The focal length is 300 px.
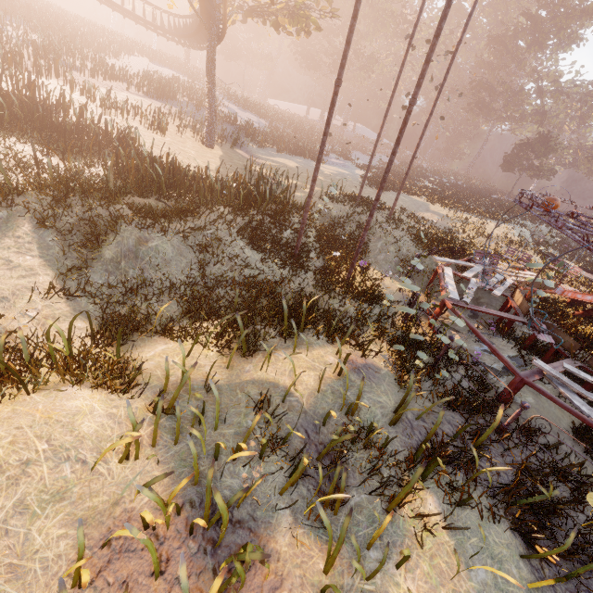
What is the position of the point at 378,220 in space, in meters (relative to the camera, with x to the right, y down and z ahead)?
(4.45, -4.15, 16.08)

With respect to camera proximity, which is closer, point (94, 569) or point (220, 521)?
point (94, 569)

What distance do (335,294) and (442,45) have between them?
72.1 m

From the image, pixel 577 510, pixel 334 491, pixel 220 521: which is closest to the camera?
pixel 220 521

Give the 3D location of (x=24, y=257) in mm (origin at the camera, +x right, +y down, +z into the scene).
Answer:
(-6399, -927, 6977)

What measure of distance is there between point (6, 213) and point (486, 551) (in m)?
11.9

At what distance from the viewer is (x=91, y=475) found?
3865 mm

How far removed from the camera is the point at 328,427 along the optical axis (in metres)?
5.63

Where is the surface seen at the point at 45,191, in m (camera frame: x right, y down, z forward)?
(-6.67, -2.80, 7.89)

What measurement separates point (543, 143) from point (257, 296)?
5044 cm

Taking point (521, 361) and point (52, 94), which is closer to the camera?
point (521, 361)

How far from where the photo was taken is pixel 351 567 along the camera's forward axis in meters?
3.91

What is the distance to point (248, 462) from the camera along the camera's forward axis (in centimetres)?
447

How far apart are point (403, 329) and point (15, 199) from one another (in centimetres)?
1127

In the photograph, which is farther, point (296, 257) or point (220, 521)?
point (296, 257)

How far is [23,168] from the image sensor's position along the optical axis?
32.2ft

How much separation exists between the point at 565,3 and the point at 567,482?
2703 inches

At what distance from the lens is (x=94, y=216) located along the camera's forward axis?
7918 mm

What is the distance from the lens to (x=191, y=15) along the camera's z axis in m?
23.5

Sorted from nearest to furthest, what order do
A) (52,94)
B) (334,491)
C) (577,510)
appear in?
(334,491), (577,510), (52,94)

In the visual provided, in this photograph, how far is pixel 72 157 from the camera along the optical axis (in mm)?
11844

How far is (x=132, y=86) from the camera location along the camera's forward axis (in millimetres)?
23688

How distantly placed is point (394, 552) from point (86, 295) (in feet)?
26.4
